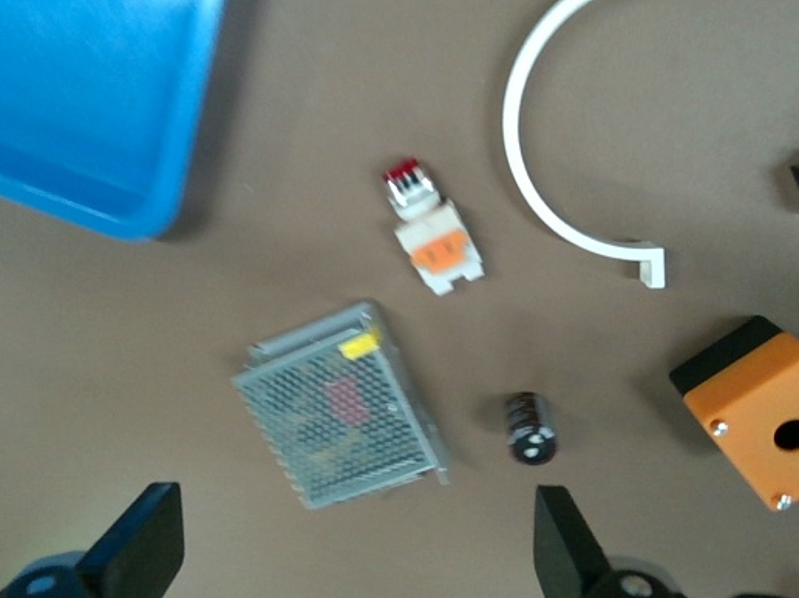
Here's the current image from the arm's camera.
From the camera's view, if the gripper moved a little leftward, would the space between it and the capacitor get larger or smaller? larger
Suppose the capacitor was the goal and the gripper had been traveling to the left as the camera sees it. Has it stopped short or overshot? overshot
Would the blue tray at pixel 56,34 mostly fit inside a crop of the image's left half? yes
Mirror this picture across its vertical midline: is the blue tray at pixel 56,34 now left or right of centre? right
